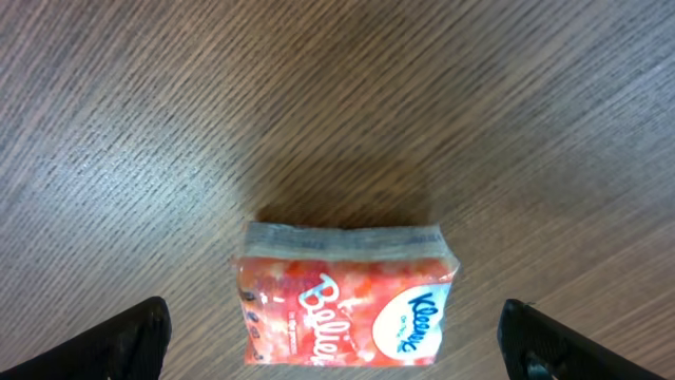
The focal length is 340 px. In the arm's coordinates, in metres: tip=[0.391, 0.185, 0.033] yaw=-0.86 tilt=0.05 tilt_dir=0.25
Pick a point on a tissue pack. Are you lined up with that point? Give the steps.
Tissue pack: pixel (343, 301)
Where the gripper would land: (333, 291)
Gap right in the picture ≈ 0.003 m
Gap up in the picture ≈ -0.004 m
Picture right, in the arm's axes = (cos(yaw), sin(yaw)) = (cos(-0.86), sin(-0.86)) = (0.652, -0.758)
Picture up, in the arm's axes = (-sin(yaw), cos(yaw)) = (0.758, 0.652)
Move = gap right × picture right + gap up × picture up = 0.003 × (0.652, -0.758) + (-0.004) × (0.758, 0.652) = (-0.001, -0.005) m
New position = tip + move = (0.391, 0.185) + (-0.001, -0.005) = (0.390, 0.180) m
Length of the move = √((-0.001)² + (-0.005)²) = 0.005 m
Lined up (within 0.02 m)? 0.005 < 0.02, so yes
